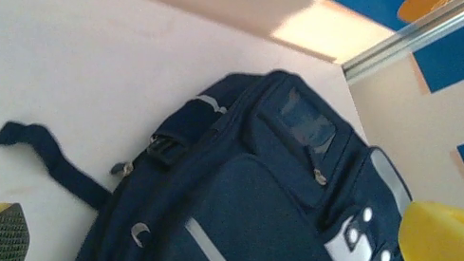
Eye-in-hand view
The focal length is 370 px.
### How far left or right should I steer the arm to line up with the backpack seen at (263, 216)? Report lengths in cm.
4.9 cm to the right.

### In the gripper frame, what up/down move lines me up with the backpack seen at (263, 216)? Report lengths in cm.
19.6 cm down.

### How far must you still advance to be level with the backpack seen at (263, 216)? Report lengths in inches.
7.3 in.

